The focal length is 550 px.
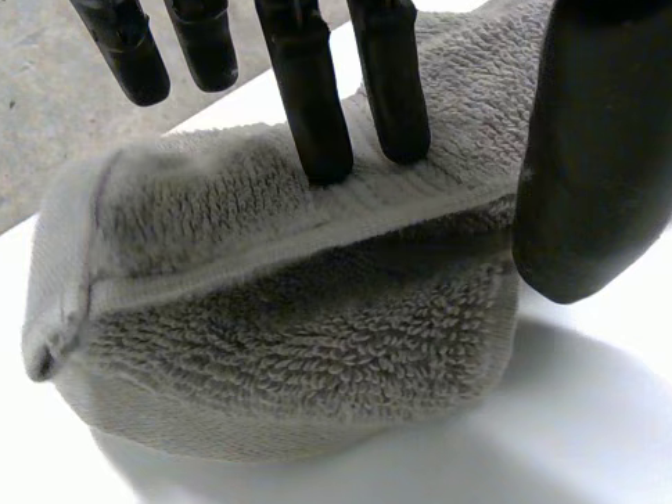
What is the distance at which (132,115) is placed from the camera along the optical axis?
622mm

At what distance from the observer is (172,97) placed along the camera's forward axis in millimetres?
637

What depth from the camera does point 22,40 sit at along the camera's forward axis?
557 mm

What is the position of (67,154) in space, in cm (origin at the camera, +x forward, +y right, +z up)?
(59.9, -28.5, 10.4)

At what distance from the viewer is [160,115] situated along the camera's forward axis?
2.087 ft

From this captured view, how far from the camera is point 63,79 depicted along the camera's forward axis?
581mm

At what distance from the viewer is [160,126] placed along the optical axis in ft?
2.093

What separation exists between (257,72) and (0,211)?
321 mm

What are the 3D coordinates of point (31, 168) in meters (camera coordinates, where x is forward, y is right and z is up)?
(0.586, -0.315, 0.087)

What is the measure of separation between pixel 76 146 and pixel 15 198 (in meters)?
0.081

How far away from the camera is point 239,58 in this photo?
0.676 m

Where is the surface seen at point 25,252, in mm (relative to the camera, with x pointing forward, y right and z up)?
(521, -285, 0)

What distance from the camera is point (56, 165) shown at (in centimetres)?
59.5

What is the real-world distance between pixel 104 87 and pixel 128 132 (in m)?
0.051

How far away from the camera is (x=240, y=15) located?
25.78 inches
